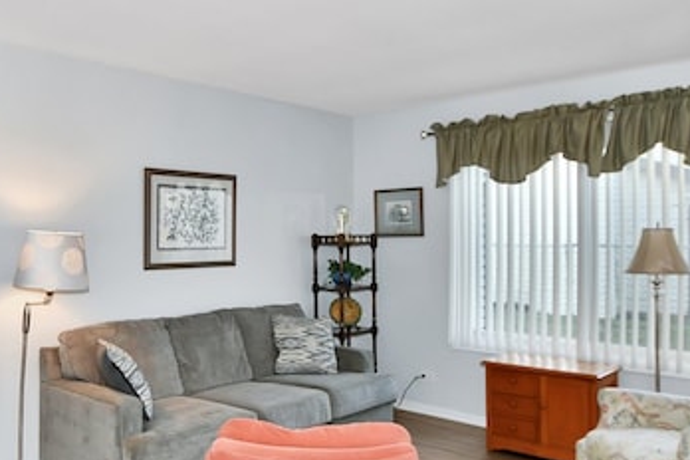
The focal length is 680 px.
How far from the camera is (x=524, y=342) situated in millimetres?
5143

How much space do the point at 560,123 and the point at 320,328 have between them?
2.13 metres

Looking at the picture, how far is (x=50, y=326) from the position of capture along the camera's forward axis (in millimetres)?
3620

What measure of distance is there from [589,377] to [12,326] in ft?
10.9

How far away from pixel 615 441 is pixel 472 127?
105 inches

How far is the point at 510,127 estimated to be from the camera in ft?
16.9

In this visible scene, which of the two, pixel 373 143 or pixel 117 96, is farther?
pixel 373 143

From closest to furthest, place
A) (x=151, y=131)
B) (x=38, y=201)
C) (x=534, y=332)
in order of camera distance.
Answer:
(x=38, y=201) → (x=151, y=131) → (x=534, y=332)

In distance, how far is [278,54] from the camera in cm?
396

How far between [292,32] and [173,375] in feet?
6.71

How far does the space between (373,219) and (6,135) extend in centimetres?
322

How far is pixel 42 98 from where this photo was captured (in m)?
3.63

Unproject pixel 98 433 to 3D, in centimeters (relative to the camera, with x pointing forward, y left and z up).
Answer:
(312, 119, -98)

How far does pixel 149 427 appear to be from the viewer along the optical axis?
3167 millimetres

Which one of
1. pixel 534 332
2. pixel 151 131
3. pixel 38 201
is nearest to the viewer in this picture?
pixel 38 201

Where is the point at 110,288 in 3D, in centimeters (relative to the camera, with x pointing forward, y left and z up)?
(396, 142, -35)

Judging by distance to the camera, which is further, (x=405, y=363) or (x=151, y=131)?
(x=405, y=363)

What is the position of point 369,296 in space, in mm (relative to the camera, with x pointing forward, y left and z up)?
(5886, -190, -569)

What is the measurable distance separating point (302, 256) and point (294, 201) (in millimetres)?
450

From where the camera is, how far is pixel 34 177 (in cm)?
357

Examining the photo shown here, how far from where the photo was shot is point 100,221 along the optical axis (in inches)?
154

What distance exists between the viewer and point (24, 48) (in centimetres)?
355

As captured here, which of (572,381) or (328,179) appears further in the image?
(328,179)
